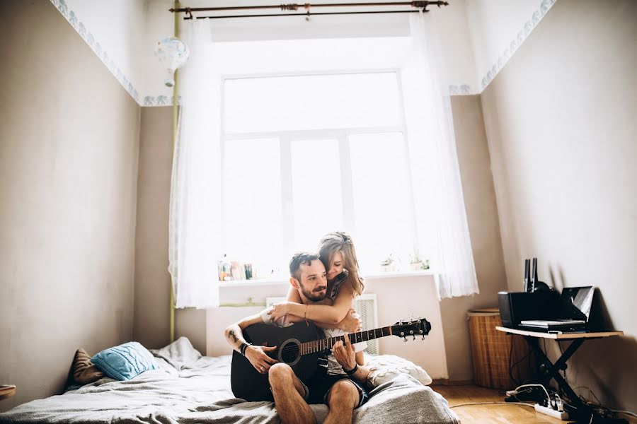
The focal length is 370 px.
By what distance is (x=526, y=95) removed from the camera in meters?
2.71

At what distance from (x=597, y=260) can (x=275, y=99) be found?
9.51 ft

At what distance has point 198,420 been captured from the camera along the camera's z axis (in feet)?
4.85

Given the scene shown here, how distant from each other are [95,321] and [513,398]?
279 cm

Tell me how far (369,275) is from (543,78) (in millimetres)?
1867

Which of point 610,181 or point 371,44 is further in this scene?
point 371,44

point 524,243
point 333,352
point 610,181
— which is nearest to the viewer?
point 333,352

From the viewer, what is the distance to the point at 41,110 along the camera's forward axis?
200 centimetres

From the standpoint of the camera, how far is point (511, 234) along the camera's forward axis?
2973 mm

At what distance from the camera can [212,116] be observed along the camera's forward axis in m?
3.13

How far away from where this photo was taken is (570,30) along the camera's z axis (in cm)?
224

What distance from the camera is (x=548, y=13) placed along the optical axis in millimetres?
2439

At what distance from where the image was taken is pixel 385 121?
362 centimetres

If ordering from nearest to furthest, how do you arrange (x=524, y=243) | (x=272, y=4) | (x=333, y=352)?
(x=333, y=352)
(x=524, y=243)
(x=272, y=4)

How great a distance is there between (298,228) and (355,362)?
69.7 inches

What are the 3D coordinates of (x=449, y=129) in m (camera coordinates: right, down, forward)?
(1.08, -0.68, 3.04)

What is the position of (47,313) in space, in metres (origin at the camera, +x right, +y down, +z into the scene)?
(-1.45, 0.54, 1.97)

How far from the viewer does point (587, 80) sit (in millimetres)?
2131

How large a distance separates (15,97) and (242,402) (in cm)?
184

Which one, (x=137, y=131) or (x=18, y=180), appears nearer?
(x=18, y=180)

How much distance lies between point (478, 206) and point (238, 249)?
2.13 metres

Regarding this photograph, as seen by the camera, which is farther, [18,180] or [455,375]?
[455,375]

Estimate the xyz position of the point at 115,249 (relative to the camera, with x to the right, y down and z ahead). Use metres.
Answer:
(-1.50, 0.27, 2.72)
